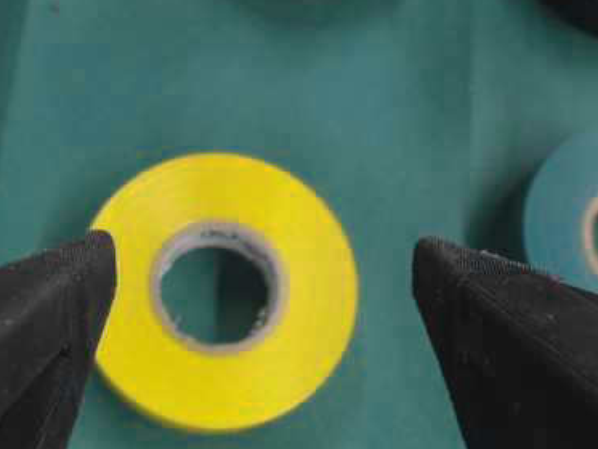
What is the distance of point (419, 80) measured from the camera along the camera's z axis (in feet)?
1.03

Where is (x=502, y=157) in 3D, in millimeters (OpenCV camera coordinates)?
(62, -20, 312)

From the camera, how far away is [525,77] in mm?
322

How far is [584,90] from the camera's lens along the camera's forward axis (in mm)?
325

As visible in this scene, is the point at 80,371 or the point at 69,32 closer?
the point at 80,371

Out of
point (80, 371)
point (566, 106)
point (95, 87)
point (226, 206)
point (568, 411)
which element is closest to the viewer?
point (568, 411)

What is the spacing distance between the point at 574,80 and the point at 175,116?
0.13 meters

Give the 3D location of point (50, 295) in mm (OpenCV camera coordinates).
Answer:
(-32, 9, 132)

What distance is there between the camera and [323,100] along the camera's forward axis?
1.008 ft

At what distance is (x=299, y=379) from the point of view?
263 mm

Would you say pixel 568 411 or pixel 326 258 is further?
pixel 326 258

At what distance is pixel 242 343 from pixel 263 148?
0.211 feet

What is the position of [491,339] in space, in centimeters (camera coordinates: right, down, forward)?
(2.5, 1.5, 13.5)

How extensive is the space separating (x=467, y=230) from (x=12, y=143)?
134mm

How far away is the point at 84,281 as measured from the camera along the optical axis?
0.480 ft

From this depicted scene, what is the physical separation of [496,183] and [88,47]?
12.8 centimetres

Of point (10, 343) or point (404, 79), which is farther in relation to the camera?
point (404, 79)

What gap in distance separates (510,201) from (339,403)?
7.9cm

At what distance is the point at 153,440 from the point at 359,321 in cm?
6.6

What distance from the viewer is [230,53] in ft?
1.00

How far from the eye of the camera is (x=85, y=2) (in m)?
0.30

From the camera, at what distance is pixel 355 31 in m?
0.32

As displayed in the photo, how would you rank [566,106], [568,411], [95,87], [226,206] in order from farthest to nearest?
[566,106] → [95,87] → [226,206] → [568,411]
